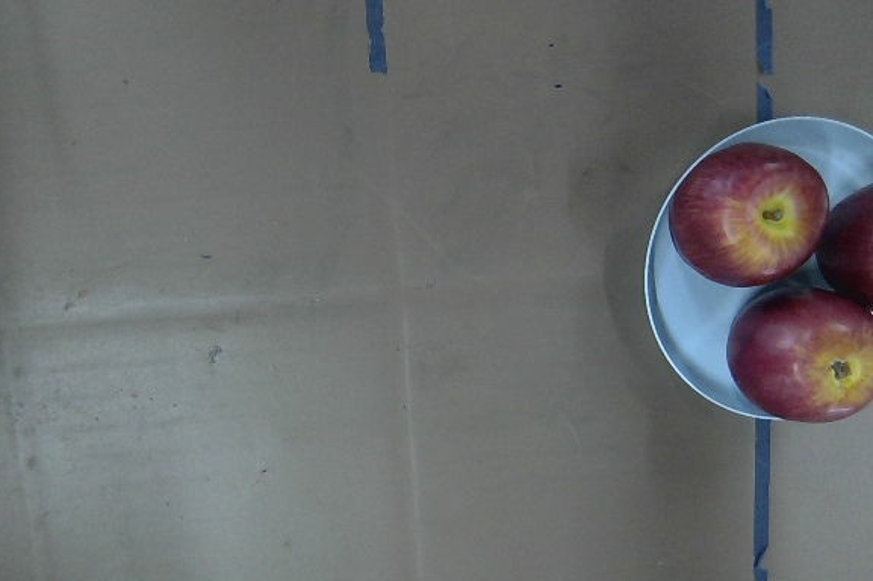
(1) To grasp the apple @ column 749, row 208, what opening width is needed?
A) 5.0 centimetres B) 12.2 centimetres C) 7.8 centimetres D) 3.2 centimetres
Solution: C
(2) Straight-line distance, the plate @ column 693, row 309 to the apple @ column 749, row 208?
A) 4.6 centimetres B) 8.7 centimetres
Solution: B
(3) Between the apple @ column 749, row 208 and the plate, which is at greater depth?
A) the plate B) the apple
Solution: A
